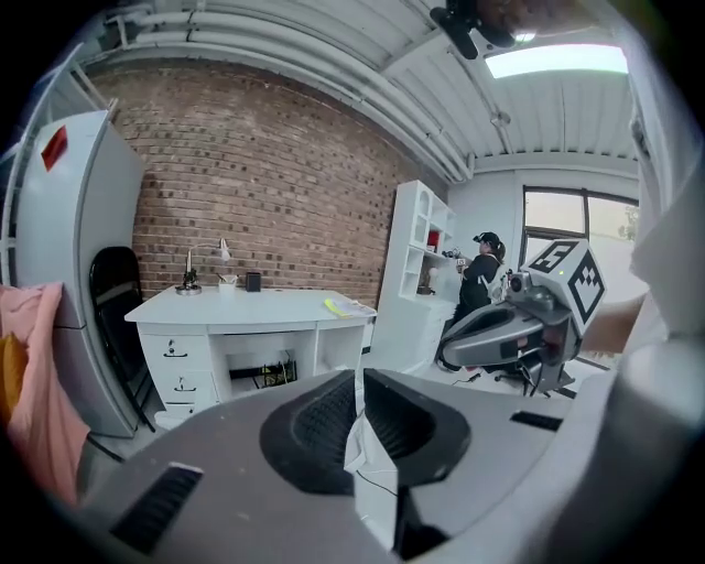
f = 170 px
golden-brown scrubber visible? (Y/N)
N
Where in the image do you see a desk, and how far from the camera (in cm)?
(248, 310), 70 centimeters
